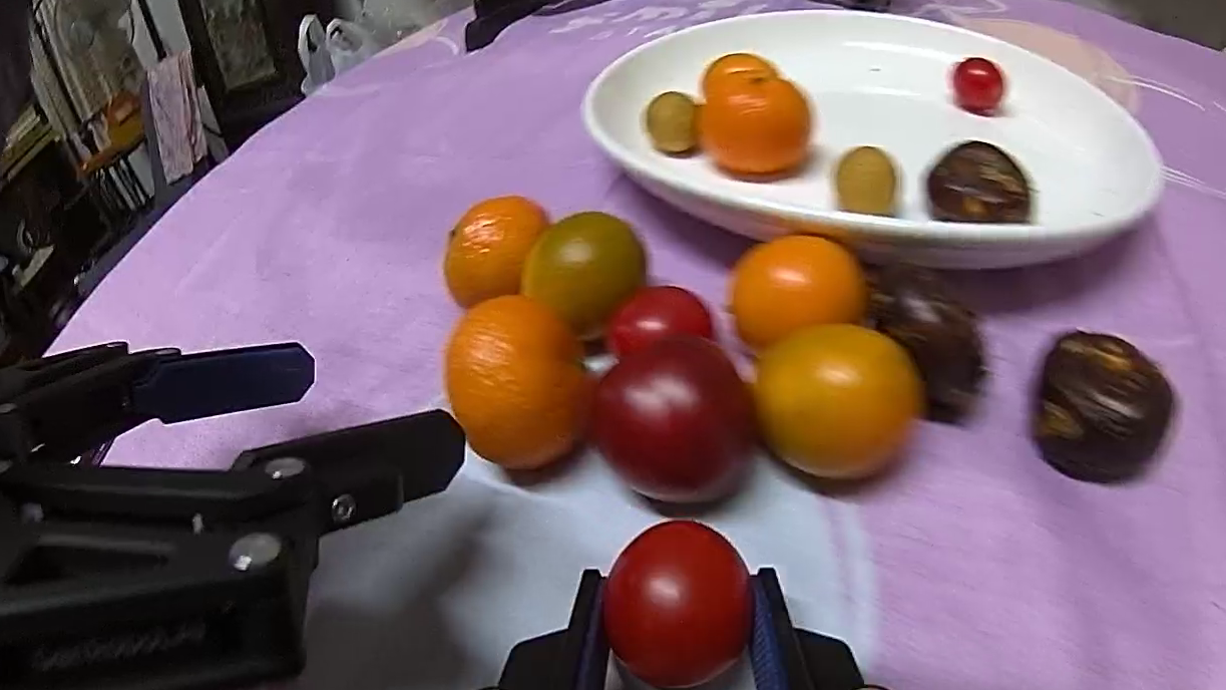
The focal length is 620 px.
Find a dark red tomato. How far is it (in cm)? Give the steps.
Pixel: (673, 419)
Opposite edges: (630, 350), (721, 496)
Span in pixels = √((721 - 630)² + (496 - 350)²) = 172 px
True span ≈ 3.9 cm
Depth = focal length · true span / span in pixels = 620 · 3.9 / 172 = 14.1 cm
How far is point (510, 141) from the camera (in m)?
0.29
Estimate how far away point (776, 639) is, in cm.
9.4
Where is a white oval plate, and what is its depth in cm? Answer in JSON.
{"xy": [1044, 234], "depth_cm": 14.8}
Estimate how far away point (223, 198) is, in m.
0.33
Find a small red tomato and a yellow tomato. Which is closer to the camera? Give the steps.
Small red tomato: pixel (678, 618), depth ≈ 10.4 cm
Yellow tomato: pixel (838, 399), depth ≈ 13.0 cm
Compare the depths: 10.4 < 13.0
Closer to the camera: small red tomato
